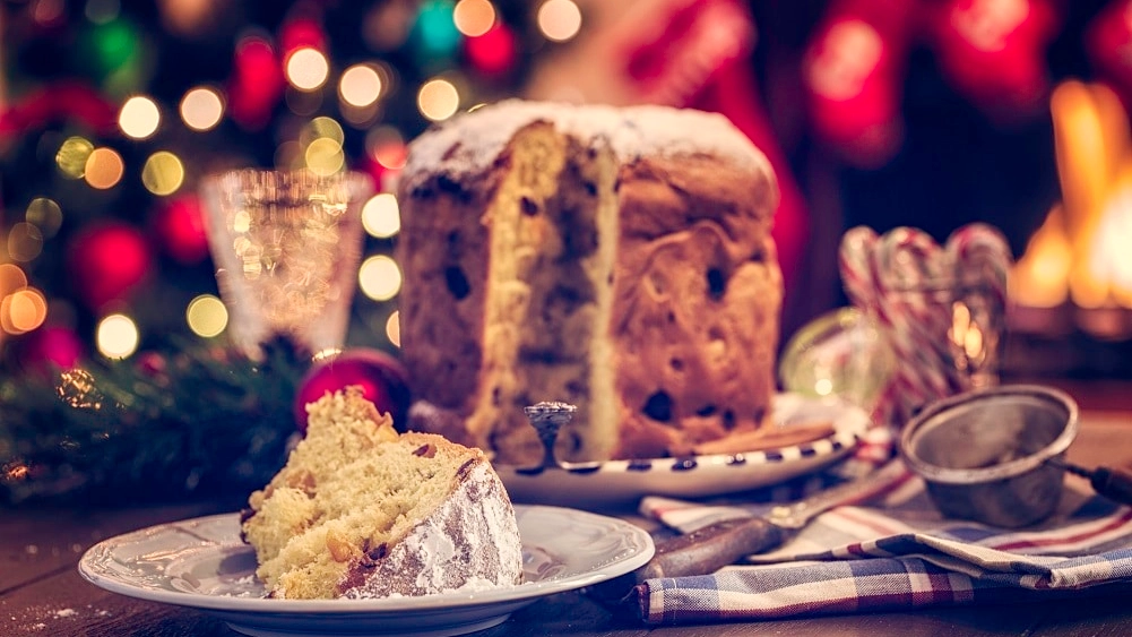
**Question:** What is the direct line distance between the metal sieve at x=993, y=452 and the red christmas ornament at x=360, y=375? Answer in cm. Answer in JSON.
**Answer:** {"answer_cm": 29.7}

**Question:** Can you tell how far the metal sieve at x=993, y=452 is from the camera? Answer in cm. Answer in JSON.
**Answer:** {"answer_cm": 78.3}

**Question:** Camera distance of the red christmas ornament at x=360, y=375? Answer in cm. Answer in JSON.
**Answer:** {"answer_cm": 83.7}

